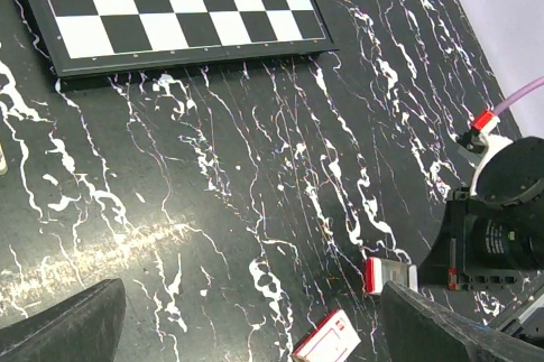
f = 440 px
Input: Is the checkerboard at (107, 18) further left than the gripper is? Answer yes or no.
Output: yes
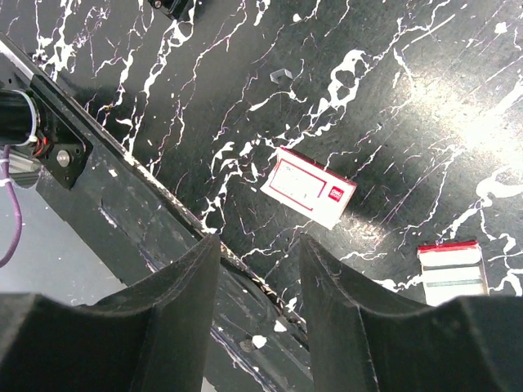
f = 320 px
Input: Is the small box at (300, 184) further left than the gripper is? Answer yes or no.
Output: no
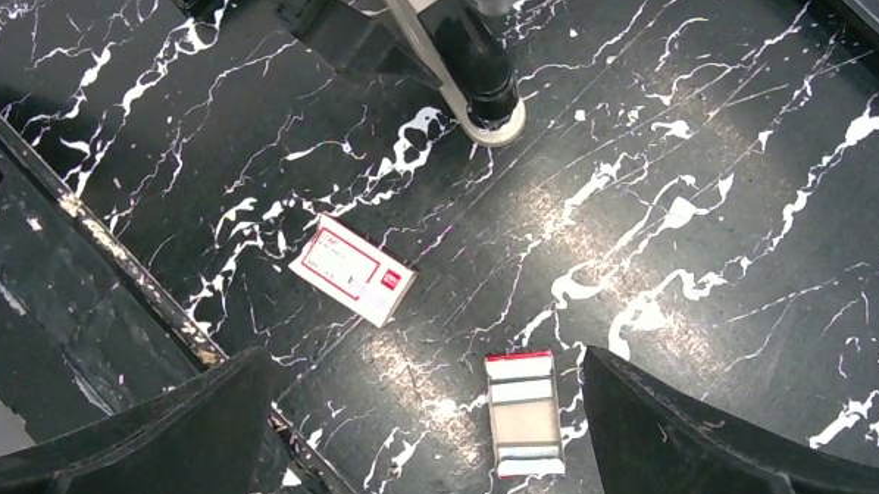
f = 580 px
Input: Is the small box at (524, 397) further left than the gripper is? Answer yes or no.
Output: no
